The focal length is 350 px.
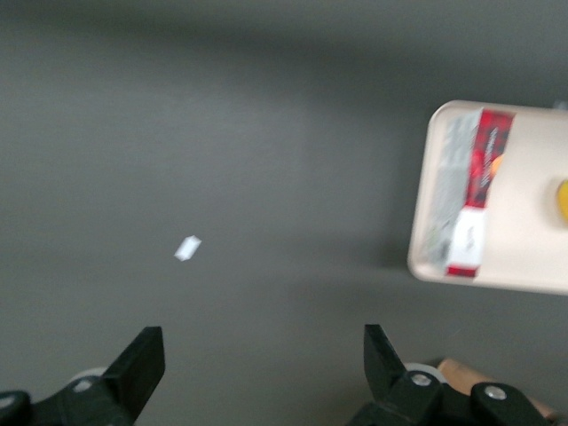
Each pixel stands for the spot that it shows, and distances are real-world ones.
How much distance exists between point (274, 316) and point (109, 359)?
0.936ft

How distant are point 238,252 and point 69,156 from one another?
296mm

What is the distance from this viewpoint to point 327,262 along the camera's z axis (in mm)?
540

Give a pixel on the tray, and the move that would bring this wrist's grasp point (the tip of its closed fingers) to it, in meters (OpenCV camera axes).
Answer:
(524,257), offset (0.383, 0.010, 0.371)

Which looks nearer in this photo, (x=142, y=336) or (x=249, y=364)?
(x=142, y=336)

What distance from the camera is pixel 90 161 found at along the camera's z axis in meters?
0.523

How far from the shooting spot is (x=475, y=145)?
415 mm

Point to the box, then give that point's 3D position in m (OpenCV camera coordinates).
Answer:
[470, 190], at (0.228, -0.034, 0.423)

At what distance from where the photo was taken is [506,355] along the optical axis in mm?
556

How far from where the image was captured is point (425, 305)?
54.8 cm

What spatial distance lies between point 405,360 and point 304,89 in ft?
1.504

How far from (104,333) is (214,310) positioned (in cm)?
18.7

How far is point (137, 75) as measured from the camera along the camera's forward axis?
50.5 centimetres

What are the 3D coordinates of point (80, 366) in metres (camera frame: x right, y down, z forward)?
(-0.343, 0.247, 0.569)

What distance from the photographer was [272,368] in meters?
0.565

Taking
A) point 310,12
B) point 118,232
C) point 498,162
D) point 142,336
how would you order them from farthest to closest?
point 118,232, point 310,12, point 498,162, point 142,336

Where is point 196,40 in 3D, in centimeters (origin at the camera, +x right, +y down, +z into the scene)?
(-13.1, -25.8, 49.7)

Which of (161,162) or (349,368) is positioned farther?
(349,368)

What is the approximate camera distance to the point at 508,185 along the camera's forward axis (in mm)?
520
